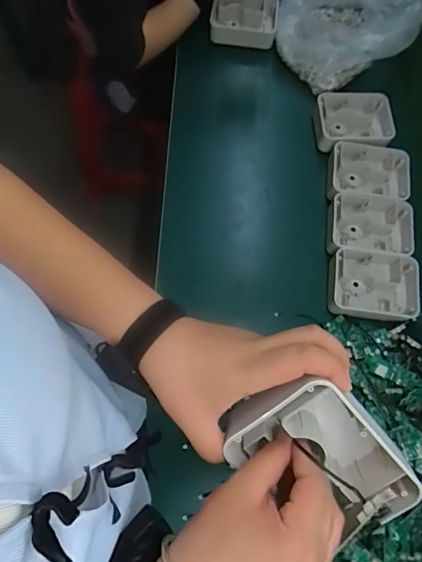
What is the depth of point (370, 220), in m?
0.652
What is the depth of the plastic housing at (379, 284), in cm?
64.2
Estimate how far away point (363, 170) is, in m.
0.683
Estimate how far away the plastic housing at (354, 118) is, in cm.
73.3
